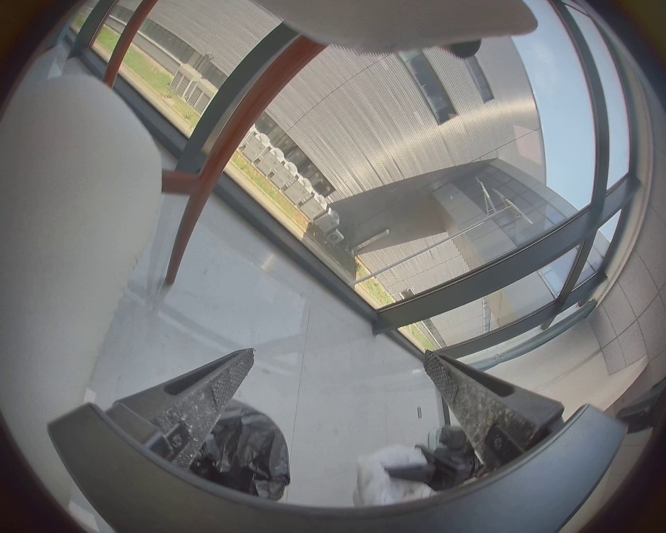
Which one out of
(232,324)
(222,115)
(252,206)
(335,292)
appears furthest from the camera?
(335,292)

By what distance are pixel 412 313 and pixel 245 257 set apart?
1.138 meters

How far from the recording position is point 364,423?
836 mm

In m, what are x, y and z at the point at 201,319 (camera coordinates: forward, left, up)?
(0.466, 0.402, -0.164)

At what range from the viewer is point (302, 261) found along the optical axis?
3.089ft

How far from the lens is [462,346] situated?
1.931 meters

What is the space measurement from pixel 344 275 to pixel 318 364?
0.530 m

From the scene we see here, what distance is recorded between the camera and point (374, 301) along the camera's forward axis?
1287 mm

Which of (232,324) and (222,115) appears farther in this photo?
(232,324)

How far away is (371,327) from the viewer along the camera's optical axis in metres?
1.420

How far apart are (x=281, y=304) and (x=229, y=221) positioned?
433 millimetres

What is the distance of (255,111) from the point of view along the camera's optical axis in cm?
14.3

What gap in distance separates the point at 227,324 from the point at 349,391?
0.750 metres

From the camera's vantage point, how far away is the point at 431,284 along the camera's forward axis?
1169 millimetres

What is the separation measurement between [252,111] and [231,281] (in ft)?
1.964

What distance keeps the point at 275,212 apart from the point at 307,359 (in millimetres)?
692

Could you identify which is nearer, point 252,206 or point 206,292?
point 206,292

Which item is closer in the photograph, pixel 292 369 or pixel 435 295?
pixel 292 369

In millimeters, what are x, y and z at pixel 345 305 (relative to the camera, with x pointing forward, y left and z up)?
(1223, -88, -268)

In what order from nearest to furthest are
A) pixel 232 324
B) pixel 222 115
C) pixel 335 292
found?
1. pixel 222 115
2. pixel 232 324
3. pixel 335 292

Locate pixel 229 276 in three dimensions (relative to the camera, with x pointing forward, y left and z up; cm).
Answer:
(61.9, 38.4, -3.6)

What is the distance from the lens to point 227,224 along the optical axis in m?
0.696

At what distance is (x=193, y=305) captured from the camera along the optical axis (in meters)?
0.461
